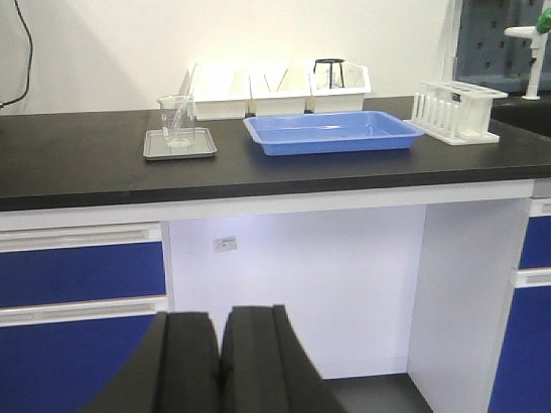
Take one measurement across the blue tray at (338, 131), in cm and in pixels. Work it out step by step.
Real span: about 32.6 cm
Opposite edges: (252, 136), (417, 128)
Span in the image = sqrt((417 - 252)^2 + (136 - 128)^2) = 165 px
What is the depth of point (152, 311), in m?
0.906
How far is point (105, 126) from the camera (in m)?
1.264
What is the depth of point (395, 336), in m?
1.413
